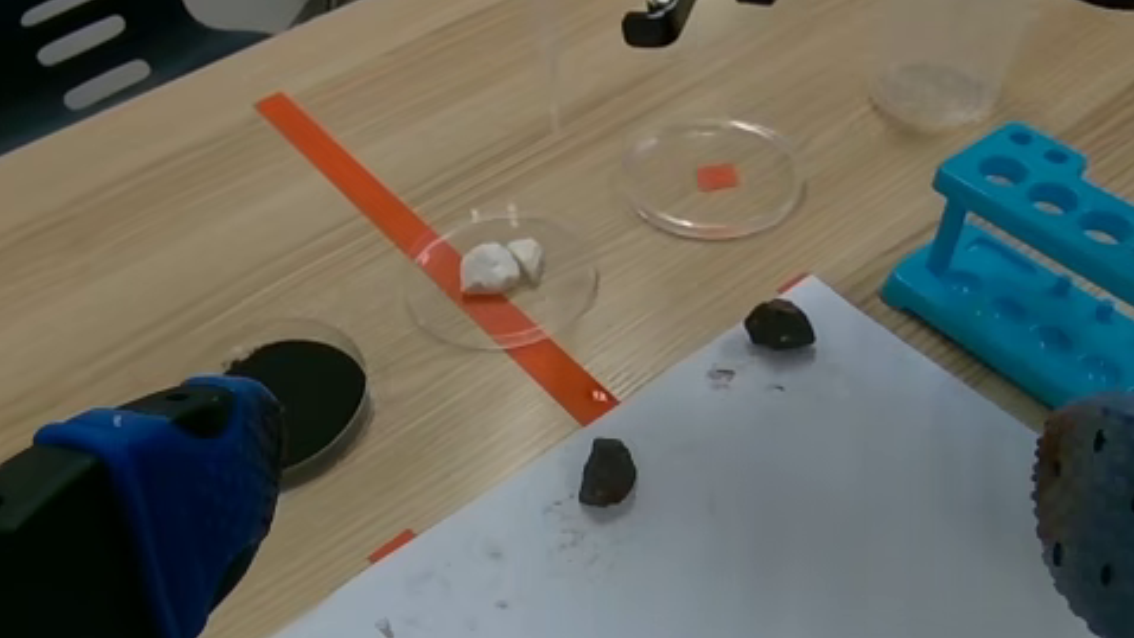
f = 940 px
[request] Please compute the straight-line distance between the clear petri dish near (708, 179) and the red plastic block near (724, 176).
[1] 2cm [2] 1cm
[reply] [2]
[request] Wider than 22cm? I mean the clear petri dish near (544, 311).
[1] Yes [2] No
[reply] [2]
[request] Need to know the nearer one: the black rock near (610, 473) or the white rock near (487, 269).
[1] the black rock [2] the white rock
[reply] [1]
